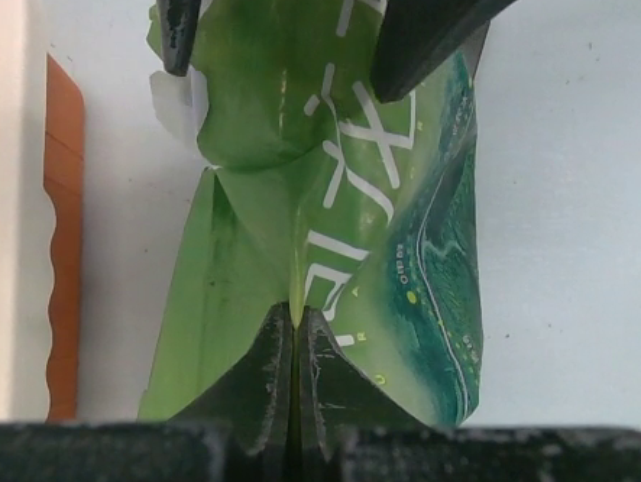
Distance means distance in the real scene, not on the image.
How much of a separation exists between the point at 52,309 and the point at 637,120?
0.345 m

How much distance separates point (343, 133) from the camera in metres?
0.169

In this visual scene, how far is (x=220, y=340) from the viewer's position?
185 mm

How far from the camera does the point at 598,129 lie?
0.321 metres

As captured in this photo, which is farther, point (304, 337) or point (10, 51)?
point (10, 51)

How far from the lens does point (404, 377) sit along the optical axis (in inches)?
7.68

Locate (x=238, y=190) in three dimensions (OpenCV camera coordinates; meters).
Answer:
(-0.025, -0.015, 0.169)

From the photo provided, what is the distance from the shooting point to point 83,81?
0.388 m

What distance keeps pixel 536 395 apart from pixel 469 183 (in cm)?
12.4

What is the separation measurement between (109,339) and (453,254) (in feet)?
0.749

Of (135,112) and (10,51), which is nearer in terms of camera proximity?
(10,51)

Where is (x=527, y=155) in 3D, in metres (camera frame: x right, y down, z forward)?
(0.118, -0.049, 0.326)

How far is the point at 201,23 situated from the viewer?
15.1 cm

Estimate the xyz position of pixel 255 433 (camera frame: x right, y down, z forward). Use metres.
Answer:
(-0.008, 0.024, 0.070)

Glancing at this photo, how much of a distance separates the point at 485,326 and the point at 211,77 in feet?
0.726

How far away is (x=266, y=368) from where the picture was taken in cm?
9.8

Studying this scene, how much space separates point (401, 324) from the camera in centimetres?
20.7

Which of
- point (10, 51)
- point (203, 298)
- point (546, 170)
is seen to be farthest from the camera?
point (546, 170)

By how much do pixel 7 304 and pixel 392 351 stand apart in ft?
0.560

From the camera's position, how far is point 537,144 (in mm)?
326

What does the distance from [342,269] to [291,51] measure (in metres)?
0.064

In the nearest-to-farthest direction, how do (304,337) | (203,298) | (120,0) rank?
(304,337) < (203,298) < (120,0)

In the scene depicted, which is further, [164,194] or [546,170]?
[164,194]
